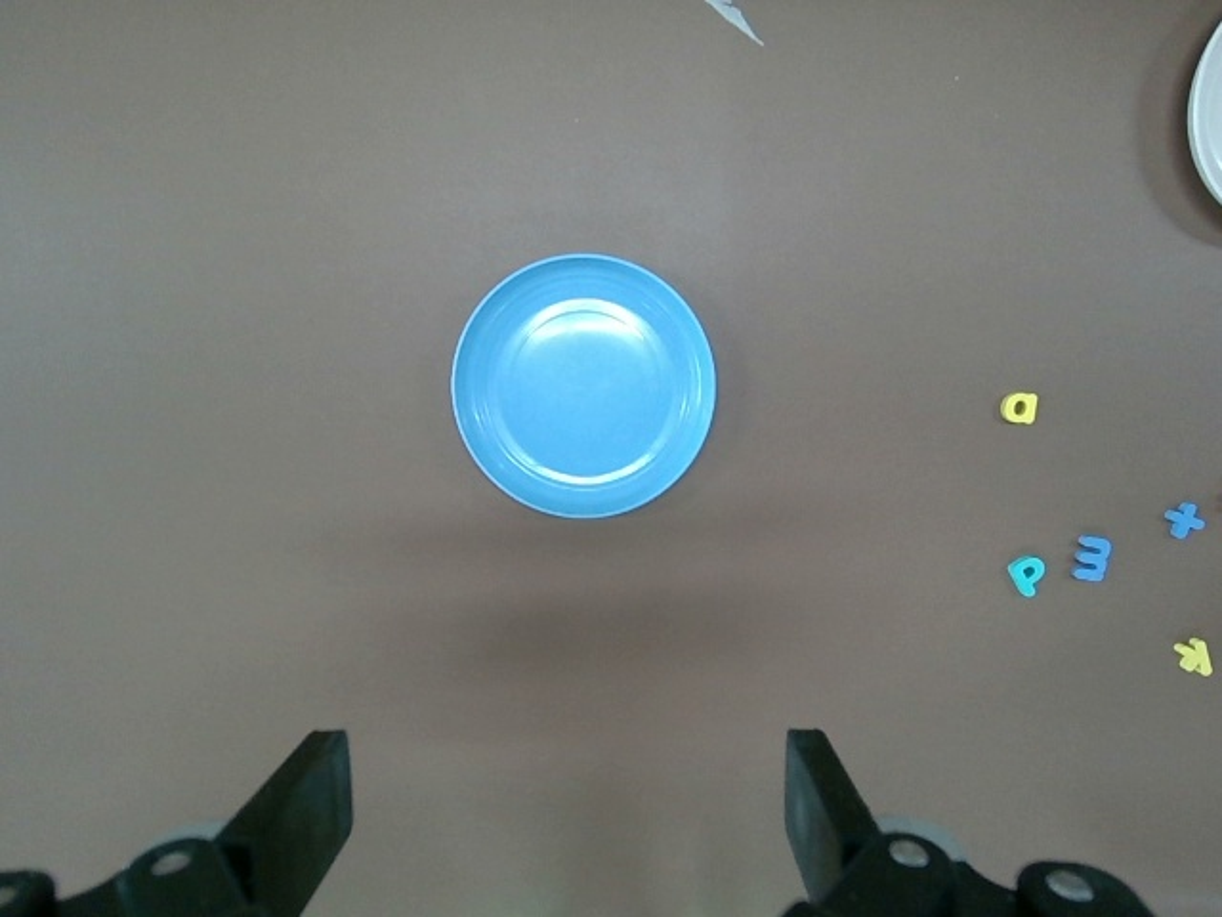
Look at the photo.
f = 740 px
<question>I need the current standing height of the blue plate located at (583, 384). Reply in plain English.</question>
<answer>Its top is 2.0cm up.</answer>
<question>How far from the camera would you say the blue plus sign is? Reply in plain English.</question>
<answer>Roughly 60.0cm from the viewpoint.</answer>
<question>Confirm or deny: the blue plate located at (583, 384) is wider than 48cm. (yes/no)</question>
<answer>No.</answer>
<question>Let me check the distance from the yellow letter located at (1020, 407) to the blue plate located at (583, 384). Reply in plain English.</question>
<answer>Somewhere around 34.8cm.</answer>
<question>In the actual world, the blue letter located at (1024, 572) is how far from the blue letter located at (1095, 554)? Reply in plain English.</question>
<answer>Estimated: 6.0cm.</answer>
